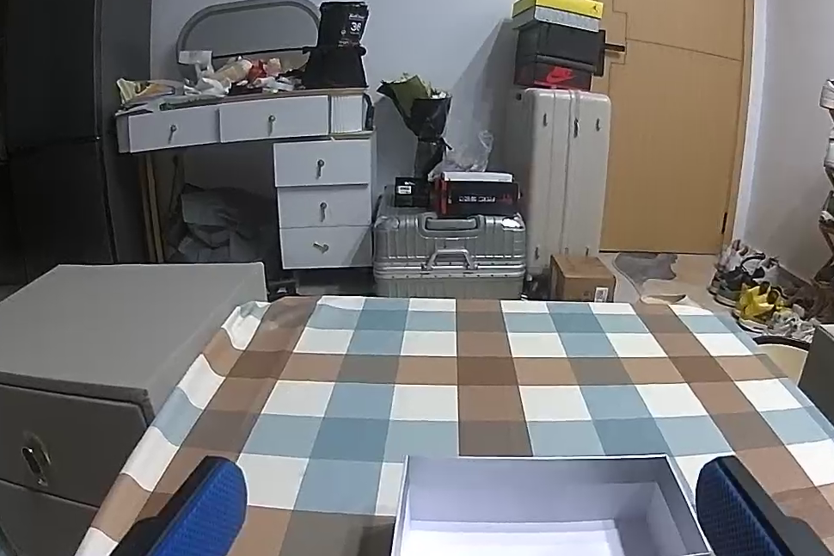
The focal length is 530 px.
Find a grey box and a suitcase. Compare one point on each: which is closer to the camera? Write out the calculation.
Grey box: at (495, 542), depth ≈ 34.9 cm
Suitcase: at (557, 130), depth ≈ 171.1 cm
Depths: 34.9 < 171.1
Closer to the camera: grey box
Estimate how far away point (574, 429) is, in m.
0.48
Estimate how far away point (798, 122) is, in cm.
194.9
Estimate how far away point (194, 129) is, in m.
1.58
